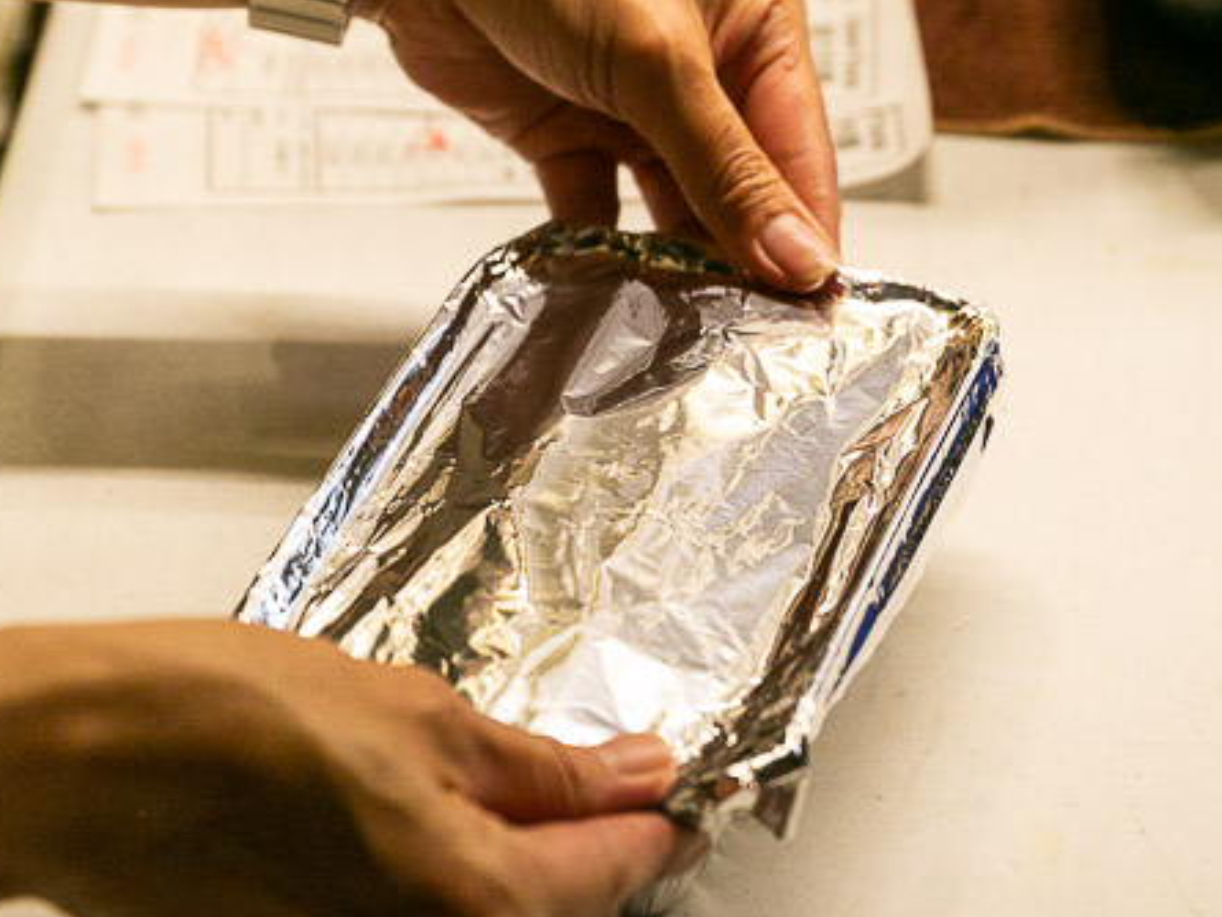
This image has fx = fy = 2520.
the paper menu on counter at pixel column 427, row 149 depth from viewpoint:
68 centimetres
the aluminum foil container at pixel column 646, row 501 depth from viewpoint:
51 centimetres
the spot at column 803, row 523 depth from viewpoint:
51 centimetres
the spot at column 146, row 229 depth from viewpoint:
66 centimetres
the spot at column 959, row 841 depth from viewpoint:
52 centimetres
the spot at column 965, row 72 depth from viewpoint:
71 centimetres
